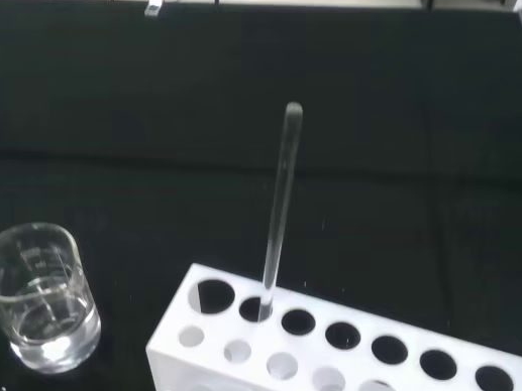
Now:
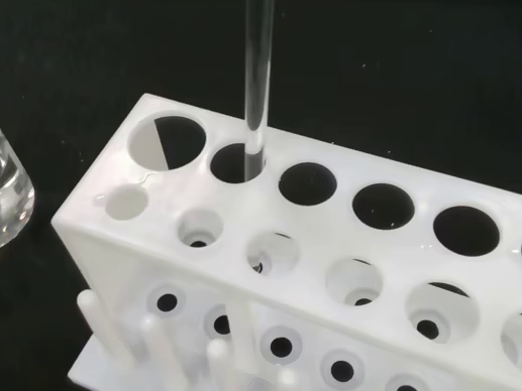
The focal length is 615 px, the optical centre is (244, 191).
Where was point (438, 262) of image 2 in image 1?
[374, 368]
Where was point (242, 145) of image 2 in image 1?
[258, 298]
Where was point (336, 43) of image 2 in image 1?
[302, 208]
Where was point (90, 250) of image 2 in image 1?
[166, 366]
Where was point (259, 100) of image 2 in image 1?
[272, 277]
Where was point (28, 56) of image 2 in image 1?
[82, 218]
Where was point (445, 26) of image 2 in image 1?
[376, 196]
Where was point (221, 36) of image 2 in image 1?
[221, 202]
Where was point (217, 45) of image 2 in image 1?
[219, 209]
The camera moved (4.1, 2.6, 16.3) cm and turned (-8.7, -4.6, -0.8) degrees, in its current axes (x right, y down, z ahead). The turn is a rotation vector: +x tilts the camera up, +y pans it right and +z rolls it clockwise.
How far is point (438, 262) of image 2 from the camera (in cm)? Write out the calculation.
Match in image 1: (374, 368)
Lens distortion: small
Without the rotation = (374, 368) rotated by (8.7, 4.6, 0.8) degrees = (420, 275)
Disparity in x = 420 - 438 = -18 px
Pixels from centre = 420 - 244 = 176 px
Depth = (focal length * move right - pixels from centre * move ahead) / disparity = (615 * 4.1 - 176 * 16.3) / (-18) = (2521.5 - 2868.8) / (-18) = -347.3 / (-18) = 19.3 cm
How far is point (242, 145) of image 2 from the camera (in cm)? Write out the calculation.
Match in image 1: (258, 298)
Lens distortion: small
Without the rotation = (258, 298) rotated by (8.7, 4.6, 0.8) degrees = (306, 204)
Disparity in x = 306 - 242 = 64 px
Pixels from centre = 306 - 244 = 62 px
Depth = (focal length * move right - pixels from centre * move ahead) / disparity = (615 * 4.1 - 62 * 16.3) / 64 = (2521.5 - 1010.6) / 64 = 1510.9 / 64 = 23.6 cm
